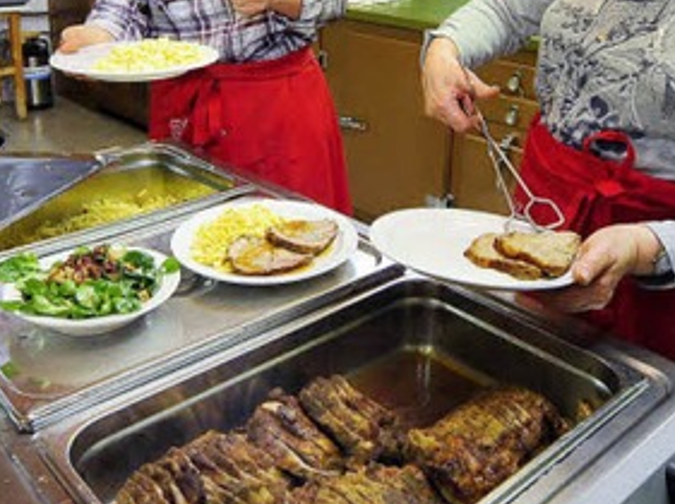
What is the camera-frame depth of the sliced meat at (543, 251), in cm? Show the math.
Edge pixels: (495, 243), (580, 243)
Actual span parallel to the image plane ≈ 11.2 cm
Span in pixels = 580 - 495 = 85 px
Focal length ≈ 800 px
Depth = focal length · actual span / span in pixels = 800 · 11.2 / 85 = 105.4 cm
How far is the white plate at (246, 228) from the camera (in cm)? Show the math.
Edge pixels: (169, 243), (357, 243)
Actual span parallel to the image plane ≈ 29.2 cm
Span in pixels = 357 - 169 = 188 px
Depth = focal length · actual span / span in pixels = 800 · 29.2 / 188 = 124.3 cm
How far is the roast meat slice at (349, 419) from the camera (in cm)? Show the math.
Edge pixels: (314, 378), (391, 457)
Actual span parallel to the image plane ≈ 13.3 cm
Span in pixels = √((391 - 314)² + (457 - 378)²) = 110 px
Depth = focal length · actual span / span in pixels = 800 · 13.3 / 110 = 96.7 cm
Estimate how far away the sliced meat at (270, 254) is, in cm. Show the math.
Edge pixels: (227, 257), (314, 258)
Actual span parallel to the image plane ≈ 12.7 cm
Span in pixels = √((314 - 227)² + (258 - 257)²) = 87 px
Depth = focal length · actual span / span in pixels = 800 · 12.7 / 87 = 116.8 cm
